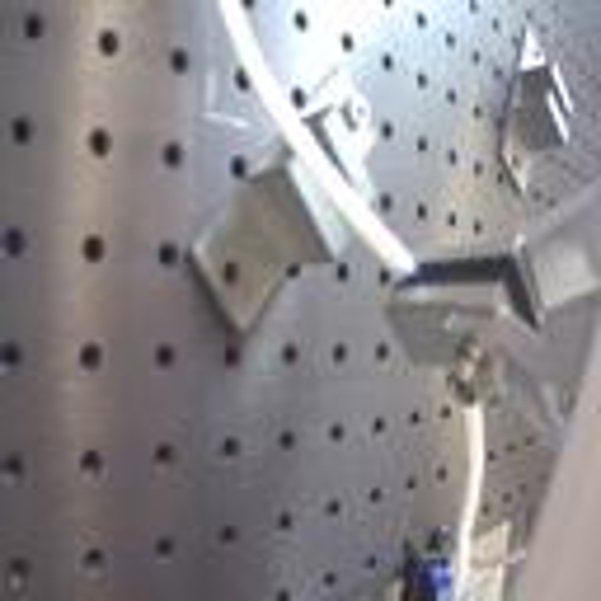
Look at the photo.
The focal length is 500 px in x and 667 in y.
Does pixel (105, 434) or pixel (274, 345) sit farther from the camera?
pixel (274, 345)
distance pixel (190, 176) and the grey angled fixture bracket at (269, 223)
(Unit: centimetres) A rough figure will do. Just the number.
3
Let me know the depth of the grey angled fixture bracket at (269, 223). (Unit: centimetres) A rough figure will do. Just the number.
17
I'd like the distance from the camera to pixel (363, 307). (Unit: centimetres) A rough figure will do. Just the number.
21
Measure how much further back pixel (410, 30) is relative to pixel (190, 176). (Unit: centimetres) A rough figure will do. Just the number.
7
